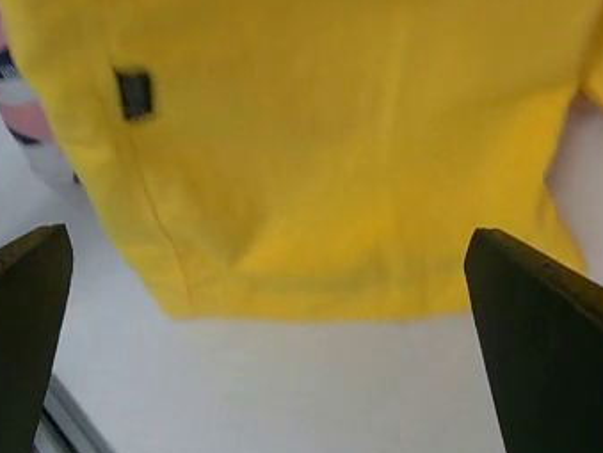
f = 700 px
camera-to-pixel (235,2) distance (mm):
283
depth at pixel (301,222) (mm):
426
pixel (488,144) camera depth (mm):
410
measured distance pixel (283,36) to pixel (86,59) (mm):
92
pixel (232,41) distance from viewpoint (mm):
297
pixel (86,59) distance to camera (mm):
259
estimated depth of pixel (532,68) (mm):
380
